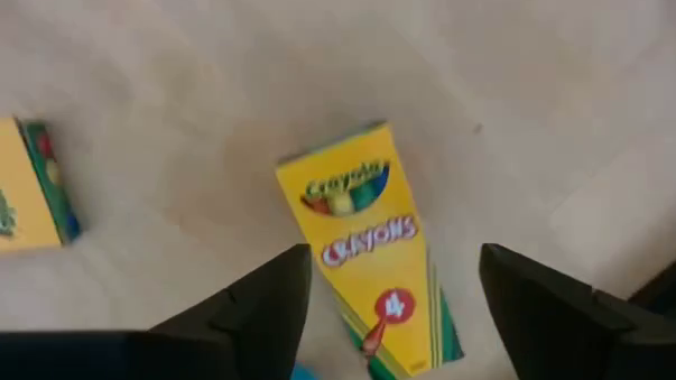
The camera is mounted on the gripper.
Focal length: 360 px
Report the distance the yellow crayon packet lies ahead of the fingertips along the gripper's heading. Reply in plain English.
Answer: In the pointing direction, the distance still to close between the jaws and the yellow crayon packet is 1.6 cm.
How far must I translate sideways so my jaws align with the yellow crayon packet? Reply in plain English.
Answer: The left/right displacement of the yellow crayon packet relative to the tool tip is 0.7 cm to the left.
